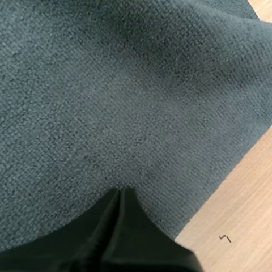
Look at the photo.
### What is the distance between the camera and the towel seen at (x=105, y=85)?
about 0.119 m

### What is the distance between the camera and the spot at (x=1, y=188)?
about 0.104 m

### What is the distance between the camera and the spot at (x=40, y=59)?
about 0.114 m

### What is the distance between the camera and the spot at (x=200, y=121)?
about 0.129 m

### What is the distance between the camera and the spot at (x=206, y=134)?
about 0.129 m

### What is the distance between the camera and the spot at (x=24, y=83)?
about 0.111 m

